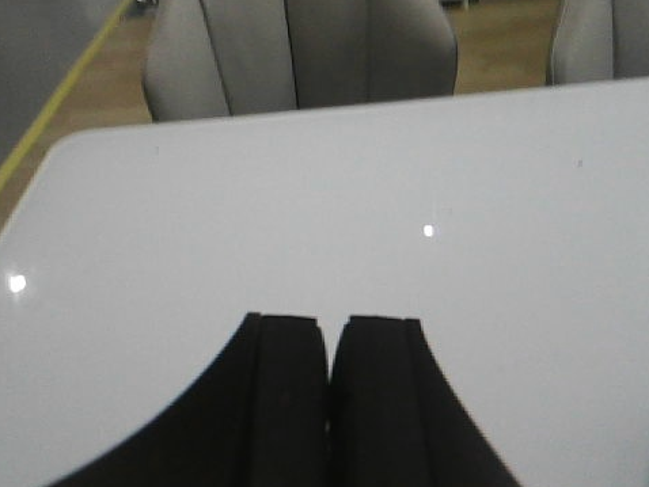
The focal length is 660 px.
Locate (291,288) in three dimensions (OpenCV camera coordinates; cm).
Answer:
(-3.0, 4.0, 60.4)

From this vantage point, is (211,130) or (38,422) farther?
(211,130)

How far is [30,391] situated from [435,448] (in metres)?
0.524

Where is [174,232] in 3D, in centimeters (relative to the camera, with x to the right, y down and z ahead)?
(-15.5, -1.1, 69.0)

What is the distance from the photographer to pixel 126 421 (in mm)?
504

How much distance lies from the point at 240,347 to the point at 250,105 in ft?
3.383

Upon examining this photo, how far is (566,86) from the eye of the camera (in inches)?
33.83

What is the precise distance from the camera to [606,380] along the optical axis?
0.488 m

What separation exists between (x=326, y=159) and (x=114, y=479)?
715mm

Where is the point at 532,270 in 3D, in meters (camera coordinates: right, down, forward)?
(0.185, 0.024, 0.590)

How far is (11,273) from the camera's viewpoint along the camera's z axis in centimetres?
66.1

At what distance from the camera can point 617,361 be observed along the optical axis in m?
0.500

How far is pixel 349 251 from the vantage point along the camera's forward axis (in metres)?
0.637

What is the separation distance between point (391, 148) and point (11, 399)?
470mm

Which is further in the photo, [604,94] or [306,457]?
[604,94]

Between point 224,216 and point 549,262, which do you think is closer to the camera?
point 549,262

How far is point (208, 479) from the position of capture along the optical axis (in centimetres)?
7.3

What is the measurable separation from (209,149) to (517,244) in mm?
397

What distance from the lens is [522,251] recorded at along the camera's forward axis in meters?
0.612

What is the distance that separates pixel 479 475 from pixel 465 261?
54.2 centimetres

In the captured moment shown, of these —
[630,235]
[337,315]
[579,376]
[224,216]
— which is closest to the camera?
[579,376]

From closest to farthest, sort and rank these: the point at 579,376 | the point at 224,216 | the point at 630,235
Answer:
the point at 579,376 < the point at 630,235 < the point at 224,216

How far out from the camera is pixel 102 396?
524mm
